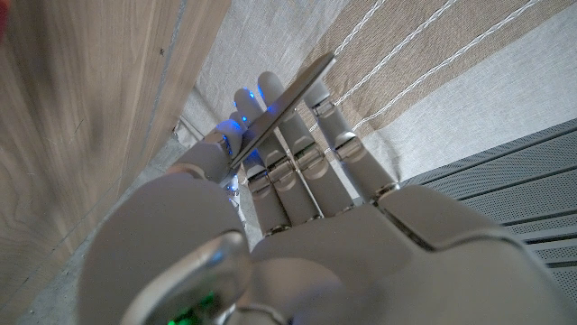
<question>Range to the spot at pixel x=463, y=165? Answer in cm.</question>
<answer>136.8 cm</answer>
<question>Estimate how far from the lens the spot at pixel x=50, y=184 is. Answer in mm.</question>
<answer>276 mm</answer>
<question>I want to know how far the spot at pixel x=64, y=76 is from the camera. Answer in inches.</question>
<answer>7.4 in</answer>
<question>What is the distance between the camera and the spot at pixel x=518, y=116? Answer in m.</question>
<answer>0.556 m</answer>
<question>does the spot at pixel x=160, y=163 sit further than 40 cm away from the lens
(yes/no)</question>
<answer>yes</answer>
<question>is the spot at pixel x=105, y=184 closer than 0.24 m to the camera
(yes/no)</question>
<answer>no</answer>
